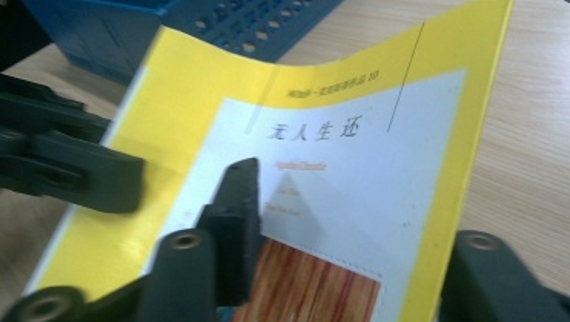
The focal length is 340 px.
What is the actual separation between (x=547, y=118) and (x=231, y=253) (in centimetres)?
22.1

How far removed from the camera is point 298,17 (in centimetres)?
31.0

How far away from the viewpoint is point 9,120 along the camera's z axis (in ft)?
0.512

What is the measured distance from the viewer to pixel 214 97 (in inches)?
6.44

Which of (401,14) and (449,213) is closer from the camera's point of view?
(449,213)

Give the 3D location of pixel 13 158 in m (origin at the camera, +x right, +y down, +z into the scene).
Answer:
(-0.096, -0.001, 0.116)

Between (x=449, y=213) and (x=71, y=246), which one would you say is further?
(x=71, y=246)

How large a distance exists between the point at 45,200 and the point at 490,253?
0.281 m

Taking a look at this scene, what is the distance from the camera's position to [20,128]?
15.8cm

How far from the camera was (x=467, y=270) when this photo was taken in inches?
2.46

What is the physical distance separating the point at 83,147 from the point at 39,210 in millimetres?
161

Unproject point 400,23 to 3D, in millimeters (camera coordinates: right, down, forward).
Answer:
(106, -127, 309)

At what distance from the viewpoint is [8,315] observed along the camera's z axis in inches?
2.06

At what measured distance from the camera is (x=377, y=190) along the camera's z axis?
0.334 feet

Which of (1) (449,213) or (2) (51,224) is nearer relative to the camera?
(1) (449,213)

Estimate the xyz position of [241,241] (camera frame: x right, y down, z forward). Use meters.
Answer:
(-0.010, 0.018, 0.076)

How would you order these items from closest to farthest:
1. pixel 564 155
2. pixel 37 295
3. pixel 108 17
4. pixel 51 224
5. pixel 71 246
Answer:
pixel 37 295, pixel 71 246, pixel 564 155, pixel 51 224, pixel 108 17

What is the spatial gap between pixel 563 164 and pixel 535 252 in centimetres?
5.9

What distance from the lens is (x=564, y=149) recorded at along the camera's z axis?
188 mm

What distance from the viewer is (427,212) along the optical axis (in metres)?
0.076

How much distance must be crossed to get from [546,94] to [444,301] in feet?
0.699

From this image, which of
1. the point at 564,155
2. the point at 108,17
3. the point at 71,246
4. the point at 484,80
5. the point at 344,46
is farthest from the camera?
the point at 344,46
